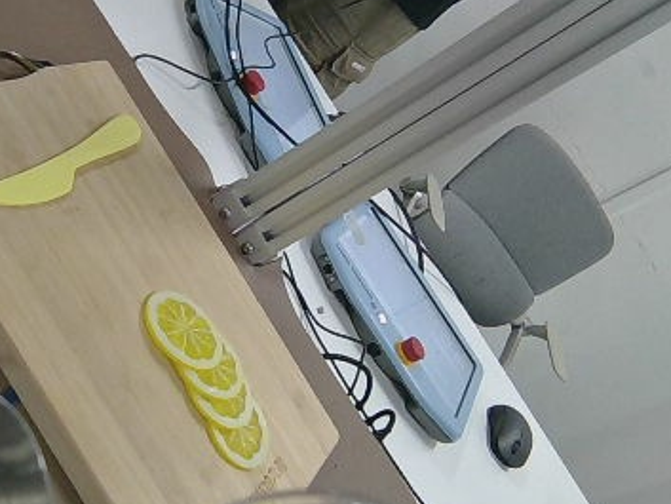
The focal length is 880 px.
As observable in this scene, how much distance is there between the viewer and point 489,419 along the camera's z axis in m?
1.261

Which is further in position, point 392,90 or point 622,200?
point 622,200

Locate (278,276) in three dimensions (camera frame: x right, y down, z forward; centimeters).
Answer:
(-4.6, 2.0, 70.7)

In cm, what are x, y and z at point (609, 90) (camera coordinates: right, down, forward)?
(72.0, -43.0, 243.1)

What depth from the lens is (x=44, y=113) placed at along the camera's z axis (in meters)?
0.533

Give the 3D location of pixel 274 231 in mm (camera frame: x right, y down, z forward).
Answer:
(-47, -16, 673)

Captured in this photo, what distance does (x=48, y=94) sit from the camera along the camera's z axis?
21.54 inches

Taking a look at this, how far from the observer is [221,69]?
103.1cm

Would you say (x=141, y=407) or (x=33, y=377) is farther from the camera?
(x=141, y=407)

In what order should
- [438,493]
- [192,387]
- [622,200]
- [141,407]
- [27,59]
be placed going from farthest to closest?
[622,200]
[438,493]
[27,59]
[192,387]
[141,407]

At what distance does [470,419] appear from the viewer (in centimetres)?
120.9

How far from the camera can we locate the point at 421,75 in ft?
2.001

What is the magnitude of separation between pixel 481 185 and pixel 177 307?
169.6 cm

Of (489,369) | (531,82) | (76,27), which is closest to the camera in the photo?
(531,82)

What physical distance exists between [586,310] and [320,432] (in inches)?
84.07

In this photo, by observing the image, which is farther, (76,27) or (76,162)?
(76,27)

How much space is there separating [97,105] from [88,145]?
5.1 centimetres

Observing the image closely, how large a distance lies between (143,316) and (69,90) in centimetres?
16.6

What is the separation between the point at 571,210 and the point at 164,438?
184.9cm

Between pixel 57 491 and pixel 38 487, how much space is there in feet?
0.976

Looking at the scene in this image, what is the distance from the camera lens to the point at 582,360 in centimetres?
268.8

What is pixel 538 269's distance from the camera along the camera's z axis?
2288 millimetres

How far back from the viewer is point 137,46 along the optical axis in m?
0.940
